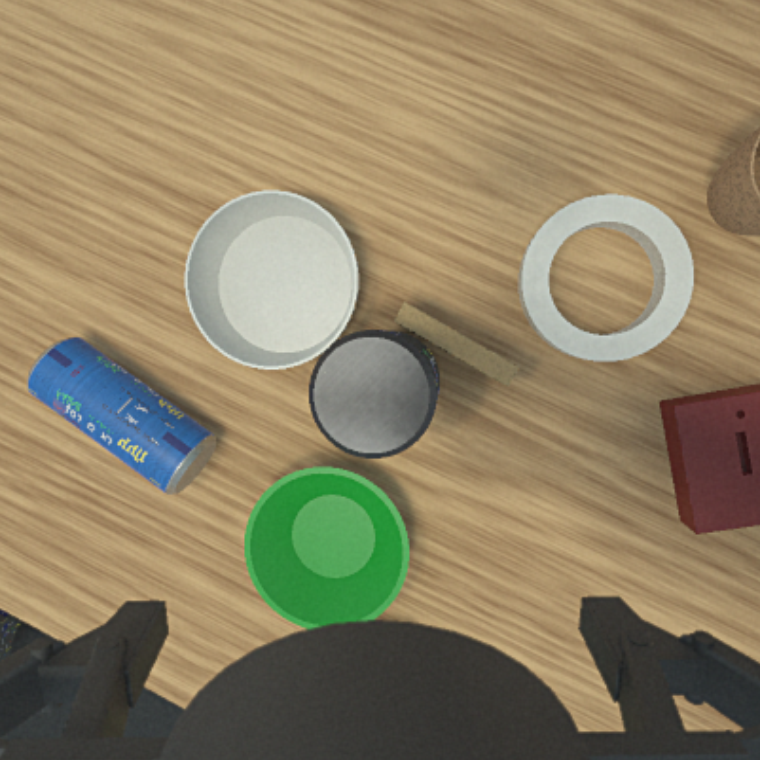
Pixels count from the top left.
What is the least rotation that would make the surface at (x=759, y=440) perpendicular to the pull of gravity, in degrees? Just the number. 0
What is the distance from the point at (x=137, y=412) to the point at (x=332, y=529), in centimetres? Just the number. 16.5
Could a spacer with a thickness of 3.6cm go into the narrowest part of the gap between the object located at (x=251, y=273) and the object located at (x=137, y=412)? Yes.
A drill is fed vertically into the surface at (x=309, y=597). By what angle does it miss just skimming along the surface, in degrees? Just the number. 39
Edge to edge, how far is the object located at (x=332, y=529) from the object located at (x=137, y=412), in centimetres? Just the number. 5.2
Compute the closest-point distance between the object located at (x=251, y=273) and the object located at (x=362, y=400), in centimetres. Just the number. 0.8
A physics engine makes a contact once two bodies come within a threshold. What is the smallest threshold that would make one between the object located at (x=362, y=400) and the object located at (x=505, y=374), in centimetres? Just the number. 0.4
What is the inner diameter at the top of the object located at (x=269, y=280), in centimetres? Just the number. 11.8
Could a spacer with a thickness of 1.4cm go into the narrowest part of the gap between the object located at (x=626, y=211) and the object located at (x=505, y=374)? Yes.
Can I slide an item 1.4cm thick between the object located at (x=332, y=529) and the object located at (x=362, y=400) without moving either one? Yes.
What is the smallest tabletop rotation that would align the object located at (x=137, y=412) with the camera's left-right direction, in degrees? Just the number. 35
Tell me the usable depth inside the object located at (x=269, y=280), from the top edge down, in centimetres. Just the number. 3.6
